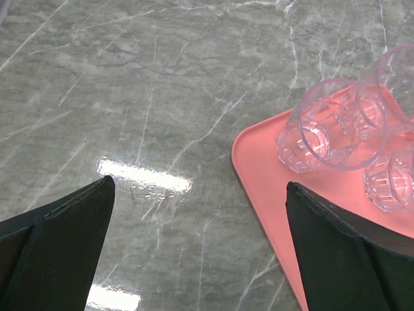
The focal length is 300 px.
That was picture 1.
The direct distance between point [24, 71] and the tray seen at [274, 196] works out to 31.1 cm.
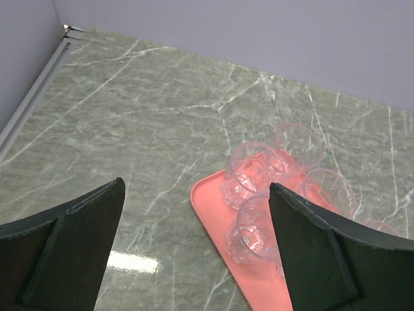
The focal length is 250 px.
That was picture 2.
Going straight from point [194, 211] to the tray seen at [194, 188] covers 3.7 cm.
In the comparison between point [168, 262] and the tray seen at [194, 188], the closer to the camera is point [168, 262].
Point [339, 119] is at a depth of 59.2 cm.
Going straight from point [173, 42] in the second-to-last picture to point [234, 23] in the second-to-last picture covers 8.0 cm.
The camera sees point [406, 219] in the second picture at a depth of 48.7 cm.
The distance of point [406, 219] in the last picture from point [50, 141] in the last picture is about 66.4 cm.
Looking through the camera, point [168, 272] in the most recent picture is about 34.9 cm away.
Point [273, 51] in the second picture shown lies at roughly 57.8 cm from the camera.
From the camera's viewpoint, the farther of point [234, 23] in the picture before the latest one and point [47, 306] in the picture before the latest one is point [234, 23] in the picture before the latest one.
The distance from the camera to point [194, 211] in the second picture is 40.2 cm.
